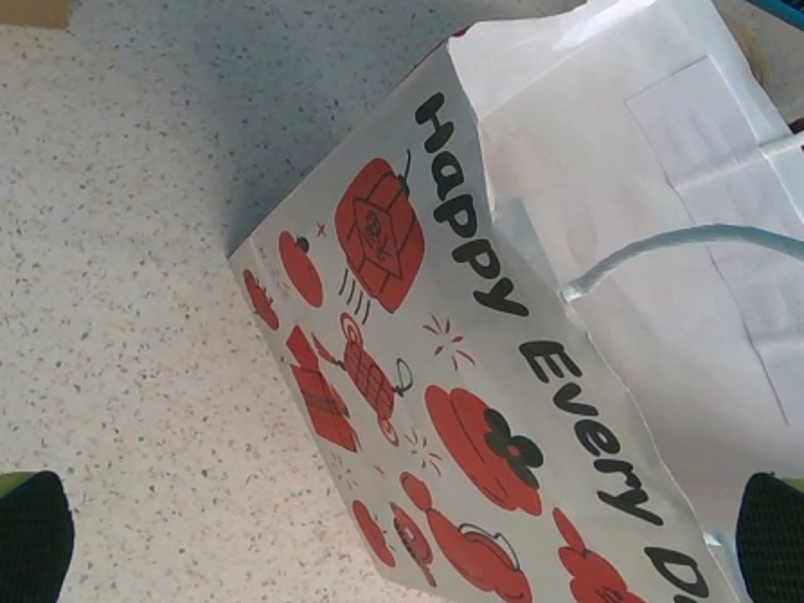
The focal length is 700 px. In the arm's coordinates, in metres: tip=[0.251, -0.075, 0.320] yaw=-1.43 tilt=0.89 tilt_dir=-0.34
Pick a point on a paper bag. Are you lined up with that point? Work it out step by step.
Paper bag: at (504, 479)
Spot straight below the gripper: (106, 471)
Error right in the image ≈ 0.110 m
Error up in the image ≈ 0.001 m
Image right, in the arm's axes = (cos(yaw), sin(yaw)) = (cos(-1.43), sin(-1.43)) = (0.140, -0.990)
Image up, in the arm's axes = (-sin(yaw), cos(yaw)) = (0.990, 0.140)
Move = error right · image right + error up · image up = 0.110 · (0.140, -0.990) + 0.001 · (0.990, 0.140) = (0.016, -0.109) m
Goal = tip + move = (0.251, -0.075) + (0.016, -0.109) = (0.267, -0.184) m
Length of the move = √(0.016² + (-0.109)²) = 0.110 m
Lined up (within 0.02 m)? 0.110 ≥ 0.02, so no
